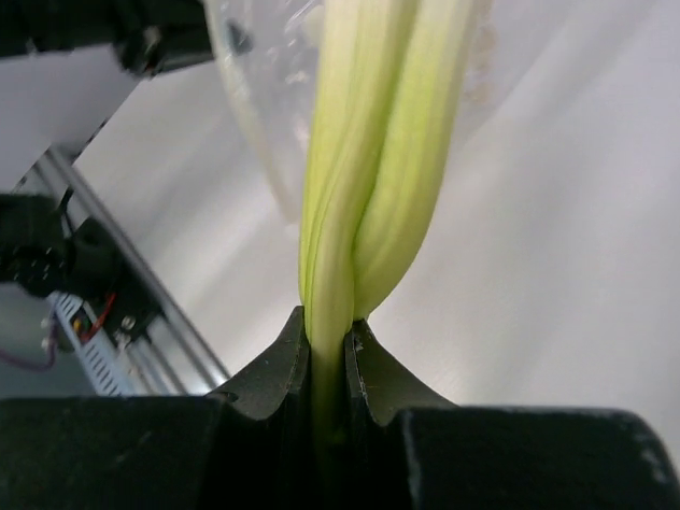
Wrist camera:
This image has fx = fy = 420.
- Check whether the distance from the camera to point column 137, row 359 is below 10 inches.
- no
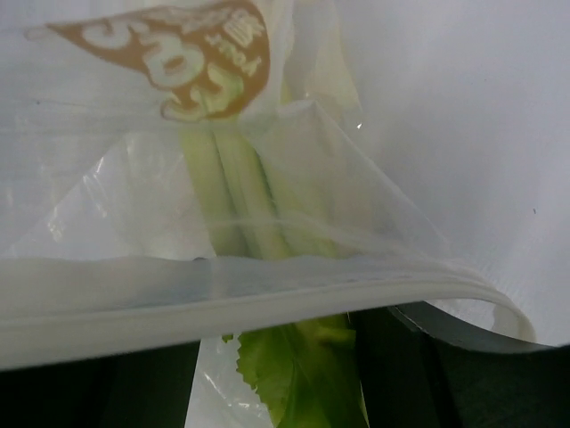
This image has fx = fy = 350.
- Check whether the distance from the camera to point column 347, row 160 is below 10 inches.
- yes
